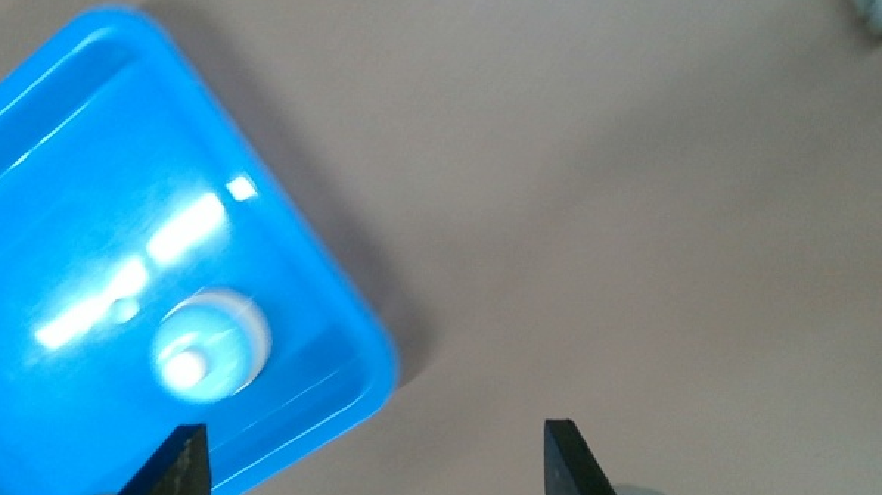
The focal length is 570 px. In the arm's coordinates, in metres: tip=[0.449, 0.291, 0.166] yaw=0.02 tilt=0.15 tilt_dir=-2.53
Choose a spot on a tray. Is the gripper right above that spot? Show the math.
Tray: pixel (27, 178)
Going straight down, the gripper lands at: (427, 271)
Gap right in the image ≈ -0.236 m
Gap up in the image ≈ 0.056 m
Image right, in the arm's axes = (cos(yaw), sin(yaw)) = (cos(0.02), sin(0.02)) = (1.000, 0.020)
Image up, in the arm's axes = (-sin(yaw), cos(yaw)) = (-0.020, 1.000)
Move = gap right × image right + gap up × image up = -0.236 × (1.000, 0.020) + 0.056 × (-0.020, 1.000) = (-0.237, 0.051) m
Goal = tip + move = (0.449, 0.291) + (-0.237, 0.051) = (0.212, 0.342) m
Length of the move = √((-0.237)² + 0.051²) = 0.242 m
Lined up (within 0.02 m)? 0.242 ≥ 0.02, so no
